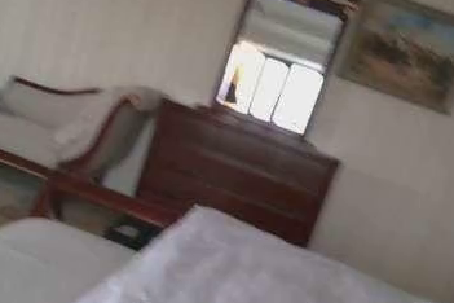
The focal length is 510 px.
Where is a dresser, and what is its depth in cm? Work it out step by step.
Location: (230, 165)
Opposite edges: (151, 145), (325, 195)
Apparent size = √((325 − 151)² + (195 − 145)²) = 181 px
Physical size ≈ 113.2 cm
Distance from the camera = focal length × physical size / apparent size = 510 × 113.2 / 181 = 319.0 cm
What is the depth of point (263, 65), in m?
3.491
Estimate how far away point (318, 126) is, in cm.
354.9
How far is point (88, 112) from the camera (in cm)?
322.0
